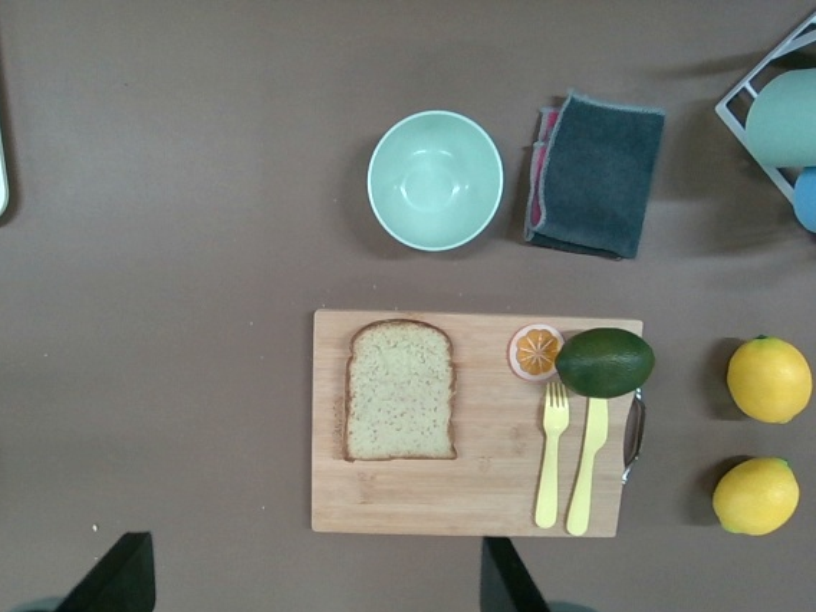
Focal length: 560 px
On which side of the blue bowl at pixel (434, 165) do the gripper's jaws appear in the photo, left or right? left
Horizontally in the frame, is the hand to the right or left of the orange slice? left
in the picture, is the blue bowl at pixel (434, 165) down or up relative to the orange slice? up
